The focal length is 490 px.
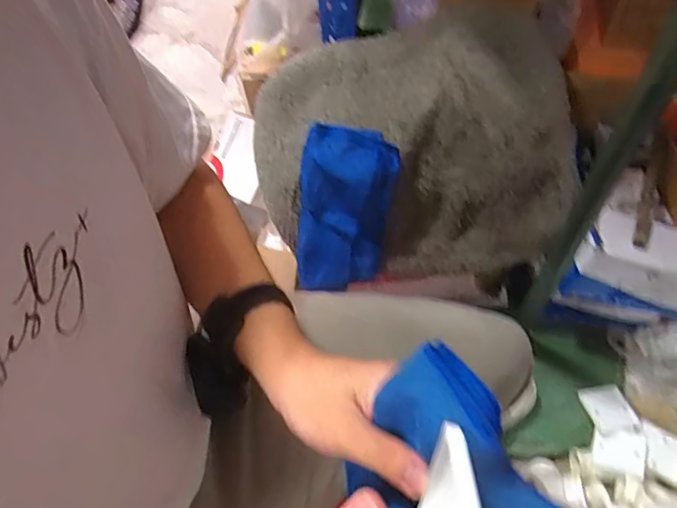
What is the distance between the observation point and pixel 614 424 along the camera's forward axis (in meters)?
0.93

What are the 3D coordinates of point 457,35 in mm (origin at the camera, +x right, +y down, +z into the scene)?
(192, -351, 793)

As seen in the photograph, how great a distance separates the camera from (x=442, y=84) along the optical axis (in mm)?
803

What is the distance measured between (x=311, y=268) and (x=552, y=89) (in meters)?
0.50

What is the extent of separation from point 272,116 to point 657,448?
907 mm

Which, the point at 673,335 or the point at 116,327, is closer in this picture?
the point at 116,327

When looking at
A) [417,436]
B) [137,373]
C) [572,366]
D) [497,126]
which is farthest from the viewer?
[572,366]

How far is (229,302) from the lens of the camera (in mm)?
367

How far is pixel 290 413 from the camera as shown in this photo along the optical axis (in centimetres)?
31.5

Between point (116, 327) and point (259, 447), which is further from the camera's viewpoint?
point (259, 447)

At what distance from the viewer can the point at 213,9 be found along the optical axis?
168.8 cm

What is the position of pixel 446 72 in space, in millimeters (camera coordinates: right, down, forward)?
(175, -293, 794)

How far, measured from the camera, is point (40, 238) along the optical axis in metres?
0.25

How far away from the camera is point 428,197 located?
85.5 cm

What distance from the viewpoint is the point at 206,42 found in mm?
1623

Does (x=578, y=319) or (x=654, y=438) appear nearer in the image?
(x=654, y=438)

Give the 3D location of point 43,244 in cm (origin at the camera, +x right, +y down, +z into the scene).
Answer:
(-14.9, -0.5, 25.0)

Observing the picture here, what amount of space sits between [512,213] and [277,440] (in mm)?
604

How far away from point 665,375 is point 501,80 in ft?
2.17

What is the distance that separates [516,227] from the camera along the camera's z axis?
0.86m

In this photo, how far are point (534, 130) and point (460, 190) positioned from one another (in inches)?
6.08

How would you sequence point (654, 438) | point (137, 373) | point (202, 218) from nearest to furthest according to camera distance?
1. point (137, 373)
2. point (202, 218)
3. point (654, 438)

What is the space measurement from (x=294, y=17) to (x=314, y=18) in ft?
0.14
